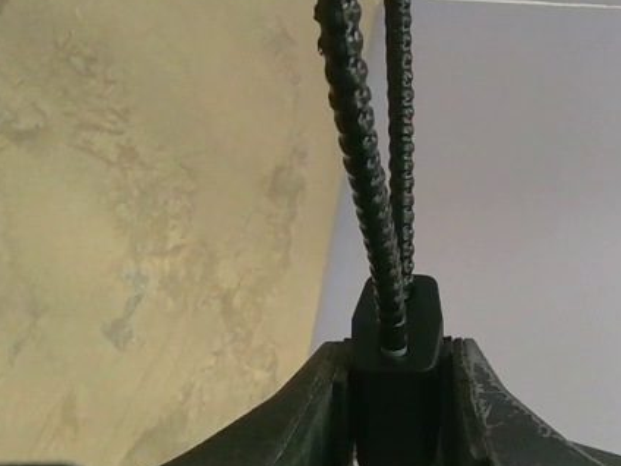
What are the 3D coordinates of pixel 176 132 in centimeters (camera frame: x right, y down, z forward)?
(-9.6, -7.4, 49.9)

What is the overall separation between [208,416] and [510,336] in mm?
358

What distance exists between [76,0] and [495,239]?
53.1 cm

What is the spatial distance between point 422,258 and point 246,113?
317 millimetres

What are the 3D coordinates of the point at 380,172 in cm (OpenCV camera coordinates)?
(1.1, -0.9, 9.4)

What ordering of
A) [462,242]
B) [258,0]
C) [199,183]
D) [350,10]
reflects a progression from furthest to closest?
[462,242] → [258,0] → [199,183] → [350,10]

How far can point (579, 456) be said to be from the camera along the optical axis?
0.075 metres

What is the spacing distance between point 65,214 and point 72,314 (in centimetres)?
6.4

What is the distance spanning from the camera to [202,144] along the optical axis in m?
0.532

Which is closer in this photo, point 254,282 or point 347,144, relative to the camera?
point 347,144

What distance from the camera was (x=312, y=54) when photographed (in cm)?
69.2

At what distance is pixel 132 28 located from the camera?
0.443m

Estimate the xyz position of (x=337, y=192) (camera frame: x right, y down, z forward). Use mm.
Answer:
(37, -51, 808)

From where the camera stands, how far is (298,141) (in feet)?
2.247

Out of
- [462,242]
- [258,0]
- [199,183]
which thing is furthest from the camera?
[462,242]

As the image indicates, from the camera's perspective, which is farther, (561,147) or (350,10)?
(561,147)

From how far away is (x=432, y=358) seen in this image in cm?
12.1

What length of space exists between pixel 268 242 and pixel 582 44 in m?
0.475

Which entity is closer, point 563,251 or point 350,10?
point 350,10

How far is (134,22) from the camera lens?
0.444 meters

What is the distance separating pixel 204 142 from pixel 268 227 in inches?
5.58

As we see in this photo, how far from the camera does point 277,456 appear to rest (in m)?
0.082

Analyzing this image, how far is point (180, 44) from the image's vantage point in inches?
19.30
